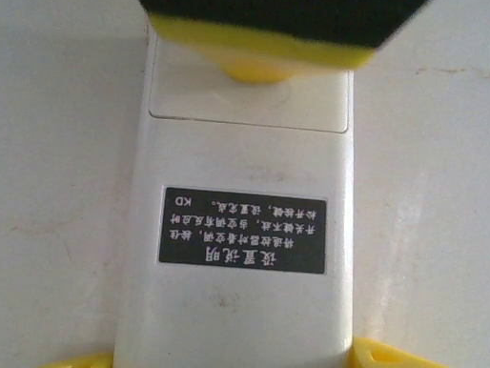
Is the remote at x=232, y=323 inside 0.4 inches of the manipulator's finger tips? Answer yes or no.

No.

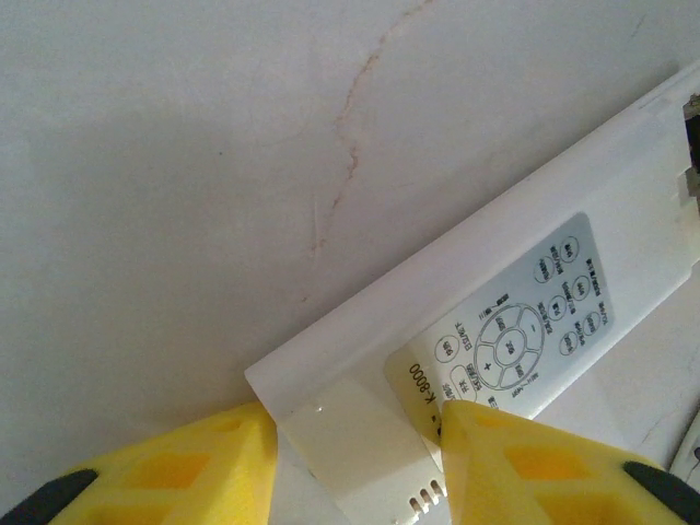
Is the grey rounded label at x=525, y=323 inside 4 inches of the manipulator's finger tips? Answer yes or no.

Yes.

